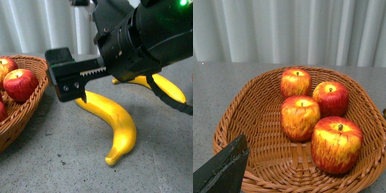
Relative to the gripper's current aim, how far over and up or down is the wicker basket at 267,184?
A: right 4 centimeters, then down 9 centimeters B: left 4 centimeters, then up 9 centimeters C: left 4 centimeters, then down 9 centimeters D: right 4 centimeters, then up 9 centimeters
C
